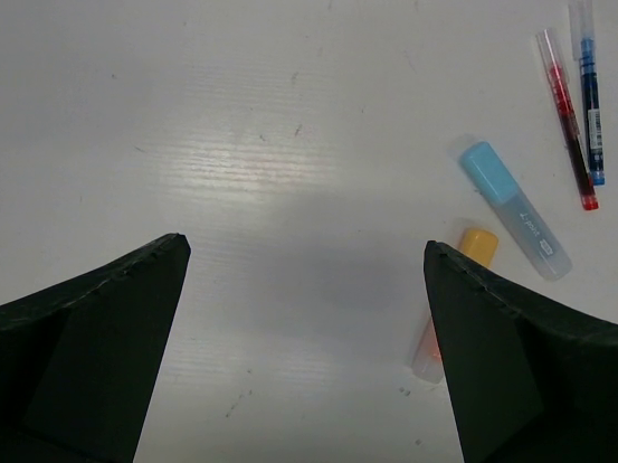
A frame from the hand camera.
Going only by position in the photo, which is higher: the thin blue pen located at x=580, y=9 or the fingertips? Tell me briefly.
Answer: In the photo, the thin blue pen located at x=580, y=9 appears higher than the fingertips.
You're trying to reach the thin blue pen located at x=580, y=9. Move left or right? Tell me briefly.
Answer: Right, no doubt.
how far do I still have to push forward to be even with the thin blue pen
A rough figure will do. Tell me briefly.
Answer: Something like 24 cm.
